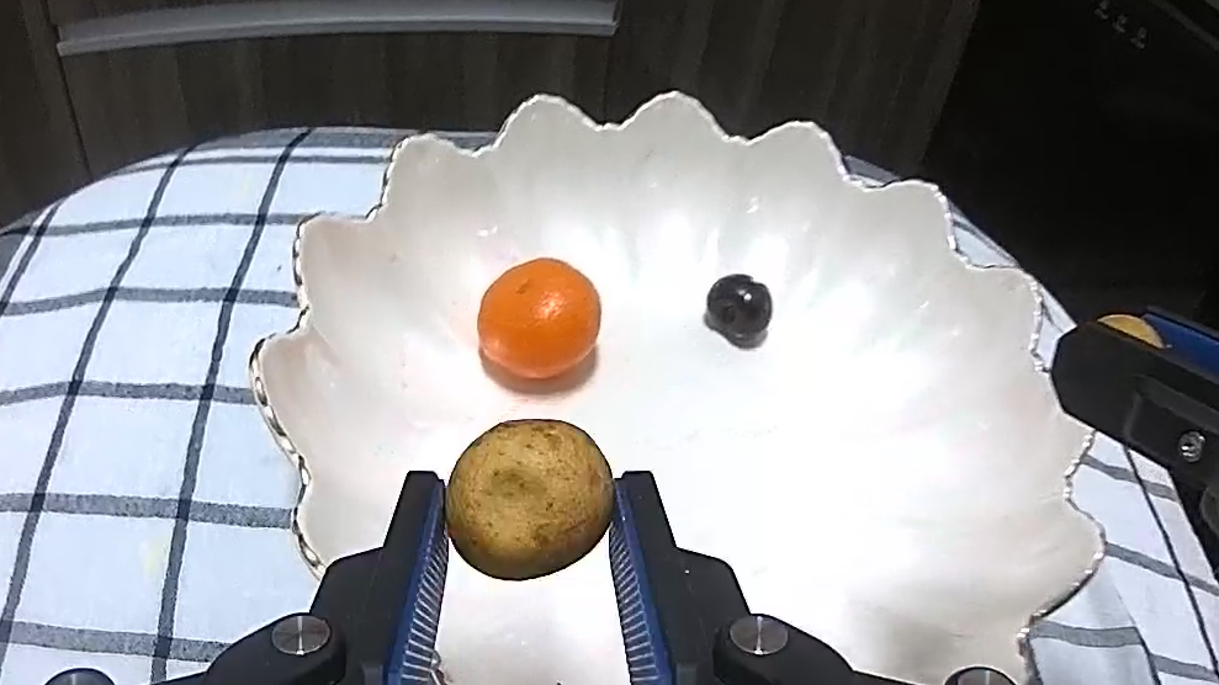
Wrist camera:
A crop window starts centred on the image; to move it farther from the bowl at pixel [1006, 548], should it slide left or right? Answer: left
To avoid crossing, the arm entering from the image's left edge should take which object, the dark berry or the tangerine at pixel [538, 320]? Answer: the tangerine
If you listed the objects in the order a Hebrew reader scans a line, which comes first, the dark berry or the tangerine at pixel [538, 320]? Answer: the dark berry
